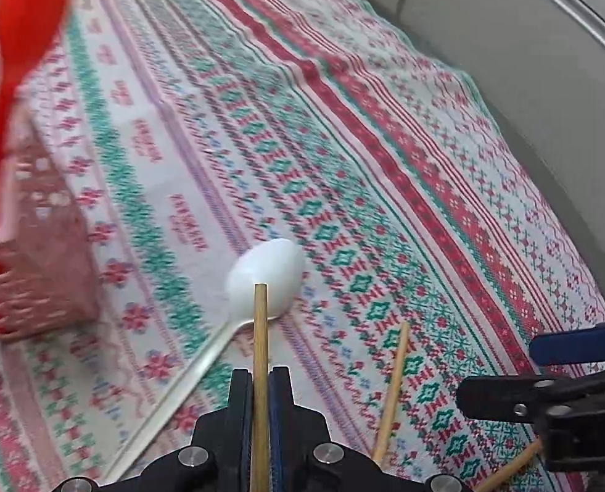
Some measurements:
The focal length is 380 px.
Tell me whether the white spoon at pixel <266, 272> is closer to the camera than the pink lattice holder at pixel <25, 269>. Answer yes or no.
no
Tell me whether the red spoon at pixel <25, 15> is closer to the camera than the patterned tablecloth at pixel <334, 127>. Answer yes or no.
yes
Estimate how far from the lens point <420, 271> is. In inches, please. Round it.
Close to 9 inches.
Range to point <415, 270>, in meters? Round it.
Looks like 0.22 meters.
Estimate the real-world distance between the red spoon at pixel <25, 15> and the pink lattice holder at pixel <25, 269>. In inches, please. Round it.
I get 4 inches.
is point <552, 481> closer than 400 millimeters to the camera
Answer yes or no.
yes
